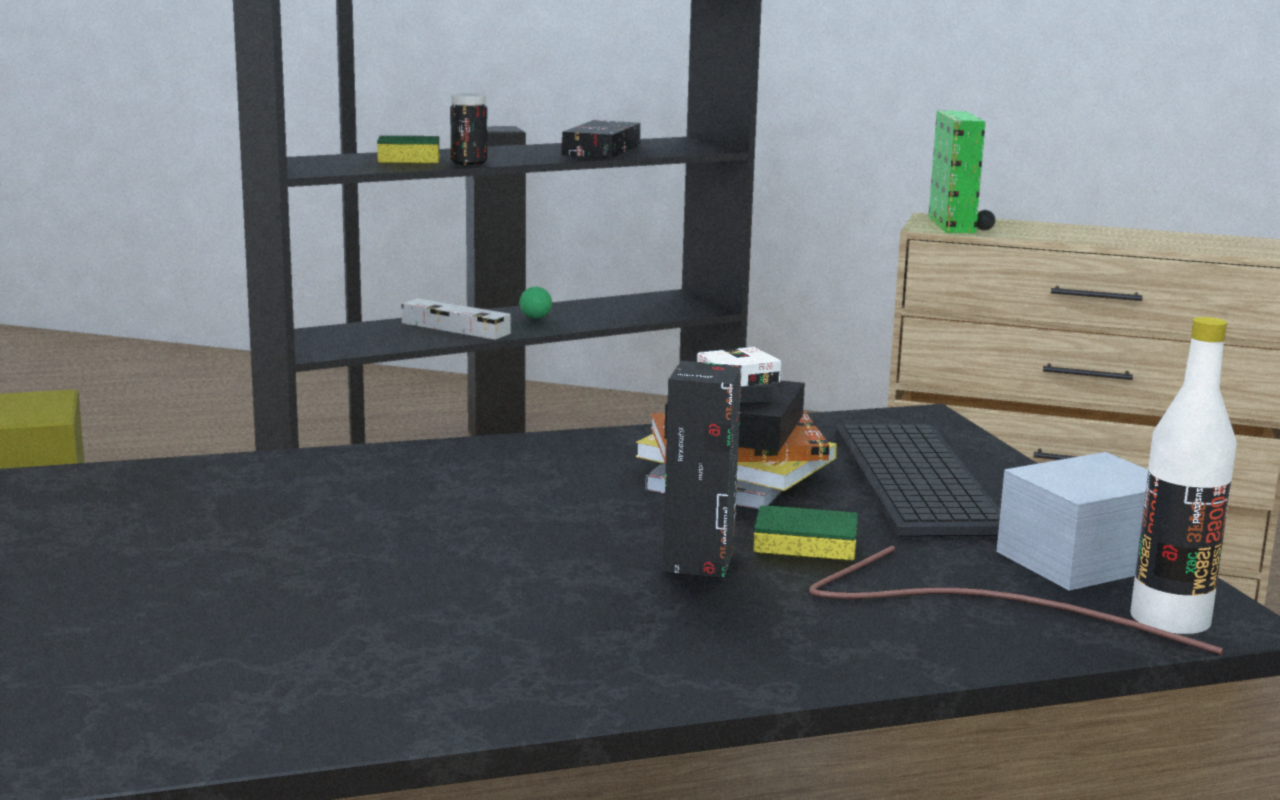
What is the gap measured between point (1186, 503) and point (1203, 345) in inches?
5.88

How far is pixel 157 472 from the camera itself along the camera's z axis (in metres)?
1.89

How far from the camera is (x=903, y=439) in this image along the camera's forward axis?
6.619ft

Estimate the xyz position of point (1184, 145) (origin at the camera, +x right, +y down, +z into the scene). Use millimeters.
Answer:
(1370, -640, 3973)

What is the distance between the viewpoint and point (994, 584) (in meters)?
1.62

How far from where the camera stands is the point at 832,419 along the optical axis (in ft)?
7.04

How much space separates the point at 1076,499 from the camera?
5.236ft

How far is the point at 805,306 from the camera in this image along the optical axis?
4.37 metres

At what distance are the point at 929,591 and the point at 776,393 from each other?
1.300 feet

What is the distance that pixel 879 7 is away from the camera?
4.09 metres

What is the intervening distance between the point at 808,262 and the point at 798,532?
2.72 metres

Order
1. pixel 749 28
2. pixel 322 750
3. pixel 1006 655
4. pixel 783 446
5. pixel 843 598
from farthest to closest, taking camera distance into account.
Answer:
pixel 749 28 → pixel 783 446 → pixel 843 598 → pixel 1006 655 → pixel 322 750

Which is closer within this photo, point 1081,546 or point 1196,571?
point 1196,571

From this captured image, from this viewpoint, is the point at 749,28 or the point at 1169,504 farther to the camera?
the point at 749,28

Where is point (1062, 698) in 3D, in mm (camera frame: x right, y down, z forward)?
(384, 272, 1437)

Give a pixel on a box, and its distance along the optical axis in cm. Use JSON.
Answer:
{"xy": [751, 363], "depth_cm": 185.8}

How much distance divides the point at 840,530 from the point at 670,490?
0.660 ft

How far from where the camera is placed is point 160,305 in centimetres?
495.4
